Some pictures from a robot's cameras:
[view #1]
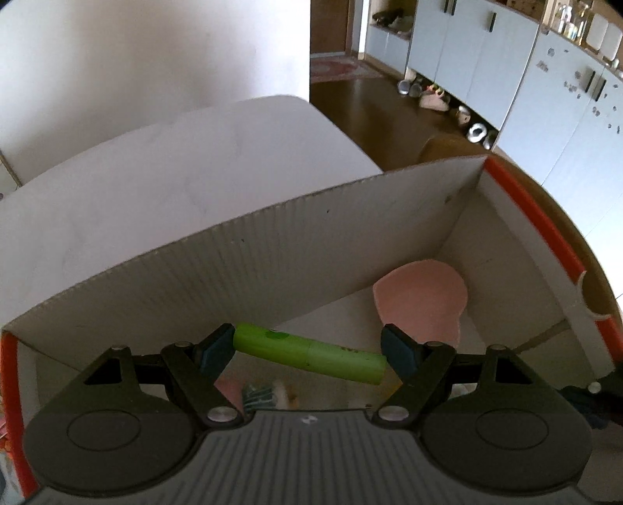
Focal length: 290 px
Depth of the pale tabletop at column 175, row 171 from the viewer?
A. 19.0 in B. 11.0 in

B. 11.0 in

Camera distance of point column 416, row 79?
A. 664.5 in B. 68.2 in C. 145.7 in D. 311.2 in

B. 68.2 in

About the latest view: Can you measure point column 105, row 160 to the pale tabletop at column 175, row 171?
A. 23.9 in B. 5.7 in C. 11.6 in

B. 5.7 in

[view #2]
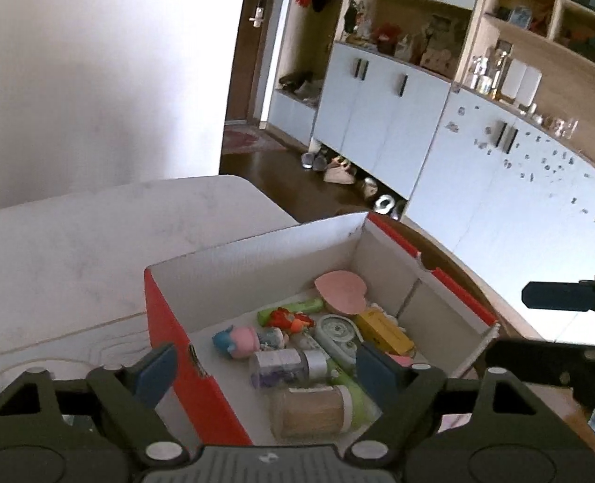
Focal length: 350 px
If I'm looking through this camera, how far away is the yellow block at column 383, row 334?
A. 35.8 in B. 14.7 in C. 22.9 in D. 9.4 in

B. 14.7 in

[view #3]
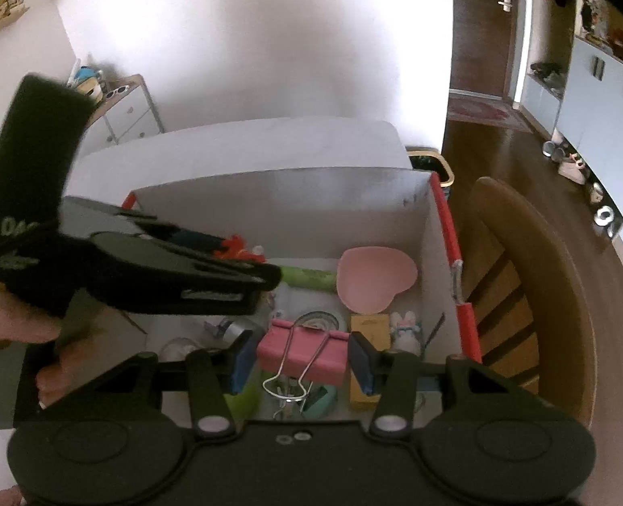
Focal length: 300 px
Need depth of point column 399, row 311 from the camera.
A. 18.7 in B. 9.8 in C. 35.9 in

B. 9.8 in

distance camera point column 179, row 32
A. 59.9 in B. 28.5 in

B. 28.5 in

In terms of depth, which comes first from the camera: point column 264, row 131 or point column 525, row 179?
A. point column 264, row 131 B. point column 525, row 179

A. point column 264, row 131

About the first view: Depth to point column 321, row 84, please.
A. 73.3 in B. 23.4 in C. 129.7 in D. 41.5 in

A. 73.3 in

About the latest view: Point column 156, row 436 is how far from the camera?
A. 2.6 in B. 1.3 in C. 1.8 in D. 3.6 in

C. 1.8 in

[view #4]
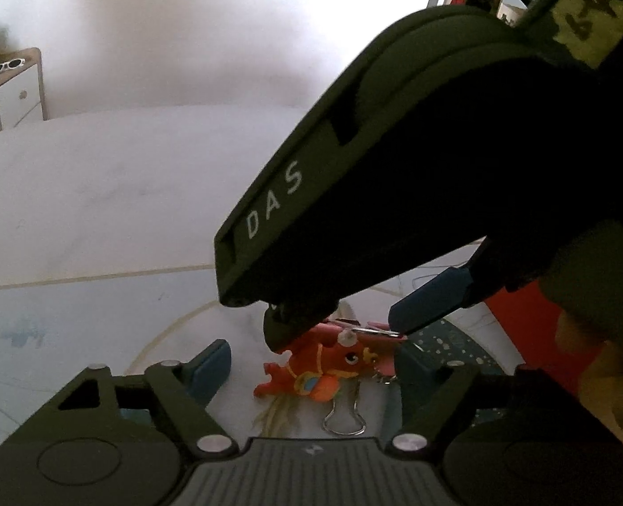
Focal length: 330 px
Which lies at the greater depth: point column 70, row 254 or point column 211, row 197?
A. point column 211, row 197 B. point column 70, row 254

A. point column 211, row 197

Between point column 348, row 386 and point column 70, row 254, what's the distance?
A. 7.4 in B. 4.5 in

A. 7.4 in

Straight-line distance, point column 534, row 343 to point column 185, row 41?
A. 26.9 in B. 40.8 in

B. 40.8 in

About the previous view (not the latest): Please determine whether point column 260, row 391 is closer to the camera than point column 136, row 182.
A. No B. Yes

B. Yes

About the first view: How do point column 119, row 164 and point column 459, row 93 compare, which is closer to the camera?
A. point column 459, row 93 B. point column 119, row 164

B. point column 119, row 164

